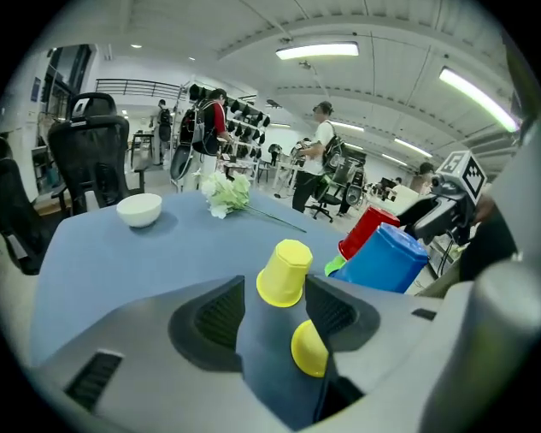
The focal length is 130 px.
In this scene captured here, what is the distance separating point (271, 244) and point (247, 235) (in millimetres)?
59

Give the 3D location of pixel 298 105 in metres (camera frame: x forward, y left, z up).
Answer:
(3.432, -0.921, 3.686)

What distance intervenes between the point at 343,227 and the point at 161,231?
2.662 m

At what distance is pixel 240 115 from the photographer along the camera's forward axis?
7.472 ft

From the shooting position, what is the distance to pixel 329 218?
8.236 feet

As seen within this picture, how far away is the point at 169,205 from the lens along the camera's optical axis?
31.3cm

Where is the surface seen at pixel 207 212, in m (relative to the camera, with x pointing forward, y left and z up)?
(0.335, 0.174, 0.010)

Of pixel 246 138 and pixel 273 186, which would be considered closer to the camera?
pixel 246 138

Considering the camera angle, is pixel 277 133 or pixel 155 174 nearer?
pixel 155 174

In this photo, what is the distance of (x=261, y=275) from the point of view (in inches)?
7.42

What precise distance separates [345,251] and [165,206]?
0.436m

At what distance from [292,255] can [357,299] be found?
0.095m

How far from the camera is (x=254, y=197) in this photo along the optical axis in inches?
20.27

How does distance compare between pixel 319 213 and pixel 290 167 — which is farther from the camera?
pixel 290 167

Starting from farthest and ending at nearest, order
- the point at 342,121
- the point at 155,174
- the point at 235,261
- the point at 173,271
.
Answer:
the point at 342,121 → the point at 155,174 → the point at 235,261 → the point at 173,271

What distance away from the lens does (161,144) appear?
2292 mm

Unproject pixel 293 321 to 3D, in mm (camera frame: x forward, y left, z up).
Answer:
(147, -31, -143)

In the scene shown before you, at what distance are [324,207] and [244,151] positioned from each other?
225.3 cm

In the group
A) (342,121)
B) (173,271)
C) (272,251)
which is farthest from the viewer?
(342,121)

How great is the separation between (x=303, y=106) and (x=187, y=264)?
16.645 ft

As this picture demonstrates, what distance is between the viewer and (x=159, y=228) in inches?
9.16

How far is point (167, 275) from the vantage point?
15.6 centimetres

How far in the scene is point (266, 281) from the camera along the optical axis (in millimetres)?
170
